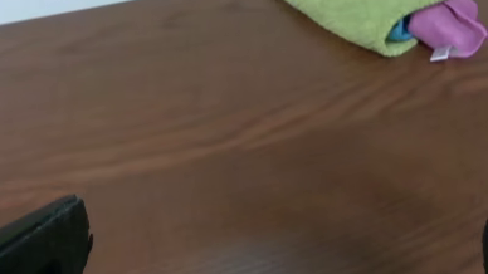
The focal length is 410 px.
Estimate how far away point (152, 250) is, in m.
0.309
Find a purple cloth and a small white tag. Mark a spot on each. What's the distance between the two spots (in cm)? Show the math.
Purple cloth: pixel (444, 24), depth ≈ 45.7 cm
Small white tag: pixel (442, 53), depth ≈ 44.1 cm
Gap across the image ≈ 3.5 cm
Depth gap = 45.7 - 44.1 = 1.6 cm
Total distance = √(gap across the image² + depth gap²) = √(3.5² + 1.6²) = 3.8 cm
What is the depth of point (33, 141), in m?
0.405
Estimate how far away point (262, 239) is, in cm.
31.1
